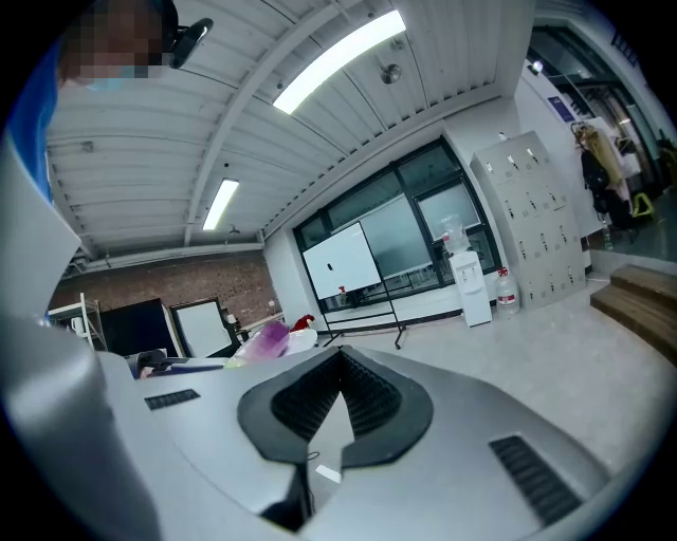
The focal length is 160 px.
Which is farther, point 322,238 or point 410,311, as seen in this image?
point 322,238

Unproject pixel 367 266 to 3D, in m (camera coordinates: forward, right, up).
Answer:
(2.140, 0.352, 0.077)

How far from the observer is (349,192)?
2.877m

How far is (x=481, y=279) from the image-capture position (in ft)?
4.593

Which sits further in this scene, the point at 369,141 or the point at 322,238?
the point at 322,238

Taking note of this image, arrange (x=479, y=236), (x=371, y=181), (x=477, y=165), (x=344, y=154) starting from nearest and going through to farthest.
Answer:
(x=477, y=165) < (x=479, y=236) < (x=344, y=154) < (x=371, y=181)

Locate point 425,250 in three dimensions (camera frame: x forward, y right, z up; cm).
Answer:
(233.2, 131.2, 33.7)

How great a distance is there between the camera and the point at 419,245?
7.791 feet

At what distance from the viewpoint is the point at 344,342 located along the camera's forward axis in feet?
8.593

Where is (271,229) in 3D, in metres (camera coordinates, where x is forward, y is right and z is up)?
(3.761, -1.741, 1.066)

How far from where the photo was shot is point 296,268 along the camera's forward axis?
11.665 feet

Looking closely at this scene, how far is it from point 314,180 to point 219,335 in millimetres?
2782

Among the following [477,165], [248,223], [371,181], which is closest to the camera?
[477,165]

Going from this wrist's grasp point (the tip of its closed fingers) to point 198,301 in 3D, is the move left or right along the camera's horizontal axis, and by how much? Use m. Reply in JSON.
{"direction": "left", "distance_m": 1.082}

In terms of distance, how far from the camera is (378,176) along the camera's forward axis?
253.0 cm

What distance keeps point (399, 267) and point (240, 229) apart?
3.551 metres

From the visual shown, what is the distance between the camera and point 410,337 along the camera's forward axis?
1.953 m

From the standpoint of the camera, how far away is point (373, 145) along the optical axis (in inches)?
81.54

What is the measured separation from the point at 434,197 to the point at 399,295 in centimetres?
169.0

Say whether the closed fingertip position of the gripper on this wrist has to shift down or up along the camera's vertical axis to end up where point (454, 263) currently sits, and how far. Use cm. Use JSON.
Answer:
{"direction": "up", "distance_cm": 15.0}

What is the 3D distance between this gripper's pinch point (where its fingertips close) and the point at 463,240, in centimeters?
198.8

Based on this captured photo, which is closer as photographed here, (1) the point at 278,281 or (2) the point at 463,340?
(2) the point at 463,340

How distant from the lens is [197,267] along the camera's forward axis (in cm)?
277.8

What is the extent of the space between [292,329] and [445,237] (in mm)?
2883

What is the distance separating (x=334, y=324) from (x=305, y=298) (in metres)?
0.901

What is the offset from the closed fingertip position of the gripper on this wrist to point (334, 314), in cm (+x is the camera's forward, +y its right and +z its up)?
(325.5, -13.2, -83.7)

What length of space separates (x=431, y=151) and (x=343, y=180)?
1.521m
